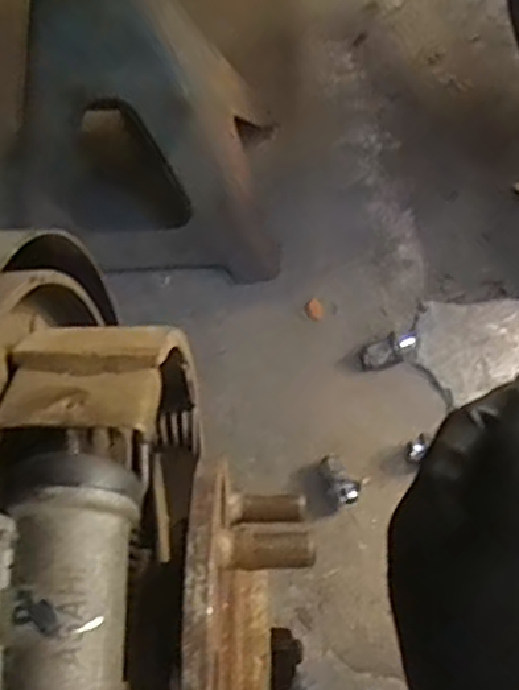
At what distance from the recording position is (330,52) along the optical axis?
3.128 feet

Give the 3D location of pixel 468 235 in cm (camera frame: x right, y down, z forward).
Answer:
(22.9, -11.7, 87.4)

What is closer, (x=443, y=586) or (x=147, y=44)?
(x=443, y=586)

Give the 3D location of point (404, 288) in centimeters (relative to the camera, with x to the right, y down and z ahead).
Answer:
(14.3, -5.3, 77.7)

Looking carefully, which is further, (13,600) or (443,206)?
(443,206)

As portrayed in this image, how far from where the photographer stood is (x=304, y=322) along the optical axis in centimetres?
74.8

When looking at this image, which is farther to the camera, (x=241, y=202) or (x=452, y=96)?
(x=452, y=96)

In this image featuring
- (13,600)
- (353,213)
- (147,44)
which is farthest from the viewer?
(353,213)

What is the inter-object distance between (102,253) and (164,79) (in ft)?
0.546

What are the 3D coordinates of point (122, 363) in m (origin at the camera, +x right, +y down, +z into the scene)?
(-0.037, 0.006, 0.212)

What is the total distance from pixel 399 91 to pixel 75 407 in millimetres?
864

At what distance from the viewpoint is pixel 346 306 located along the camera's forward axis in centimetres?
76.1

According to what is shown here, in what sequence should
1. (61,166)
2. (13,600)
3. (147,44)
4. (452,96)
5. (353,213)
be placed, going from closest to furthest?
(13,600) < (147,44) < (61,166) < (353,213) < (452,96)

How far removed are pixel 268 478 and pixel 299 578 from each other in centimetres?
9.1

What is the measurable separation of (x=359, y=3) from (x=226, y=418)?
597 millimetres

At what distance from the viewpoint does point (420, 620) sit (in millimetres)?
222

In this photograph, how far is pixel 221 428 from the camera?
0.676 m

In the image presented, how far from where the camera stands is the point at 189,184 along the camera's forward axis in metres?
0.722

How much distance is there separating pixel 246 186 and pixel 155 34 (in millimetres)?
163

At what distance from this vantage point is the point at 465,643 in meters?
0.207

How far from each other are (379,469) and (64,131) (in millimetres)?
391

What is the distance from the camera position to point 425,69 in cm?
104.1

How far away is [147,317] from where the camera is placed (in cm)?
72.0
